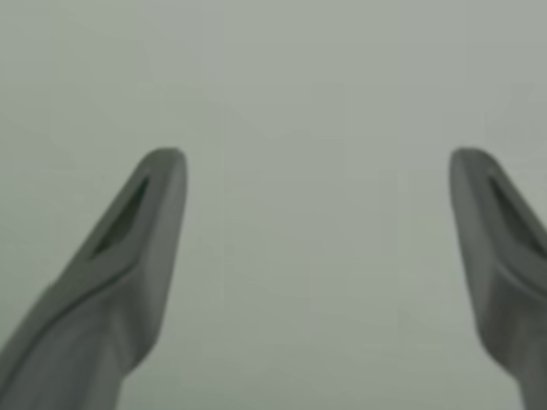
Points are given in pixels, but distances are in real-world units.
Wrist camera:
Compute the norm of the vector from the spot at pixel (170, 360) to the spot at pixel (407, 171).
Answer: My estimate is 10.5 inches.
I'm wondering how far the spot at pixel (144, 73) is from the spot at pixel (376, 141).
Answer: Somewhere around 7.6 inches.
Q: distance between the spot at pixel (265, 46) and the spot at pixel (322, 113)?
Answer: Approximately 2.7 inches.
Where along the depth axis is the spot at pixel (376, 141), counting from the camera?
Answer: I'd estimate 20.4 inches.
